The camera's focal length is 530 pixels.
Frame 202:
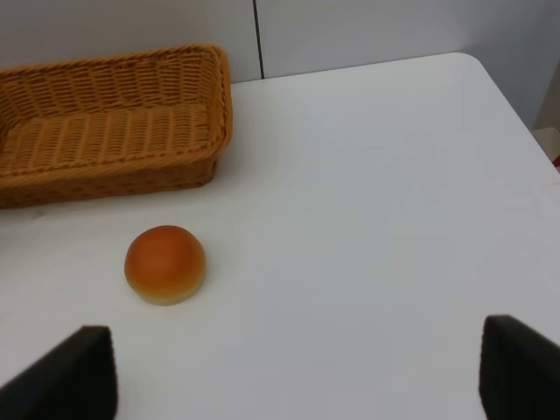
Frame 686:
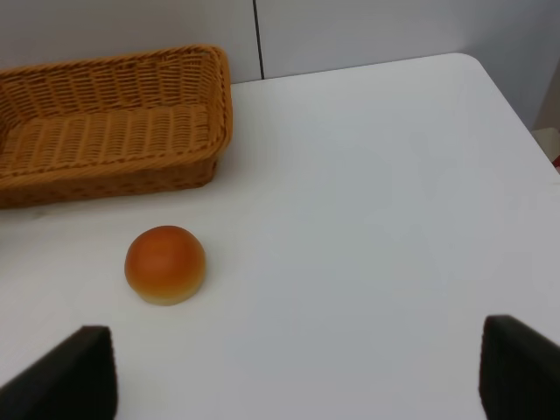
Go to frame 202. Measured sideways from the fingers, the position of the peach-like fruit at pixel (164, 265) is 9.5 centimetres to the left.
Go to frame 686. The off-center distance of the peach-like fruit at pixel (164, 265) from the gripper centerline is 9.5 centimetres to the left.
